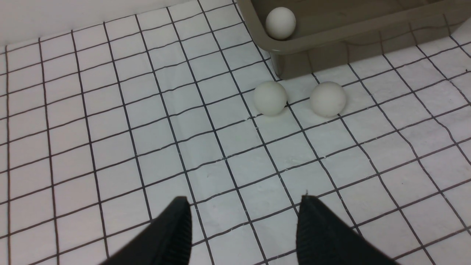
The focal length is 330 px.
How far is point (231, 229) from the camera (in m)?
0.336
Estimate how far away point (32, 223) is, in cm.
35.2
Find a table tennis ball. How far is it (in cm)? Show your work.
Location: (280, 22)
Endpoints: (265, 23), (295, 23)
Apparent size = 295 - 265 = 30 px
Actual size ~ 4.1 cm
Depth = focal length * actual size / apparent size = 330 * 4.1 / 30 = 45.1 cm
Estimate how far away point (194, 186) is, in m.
0.362
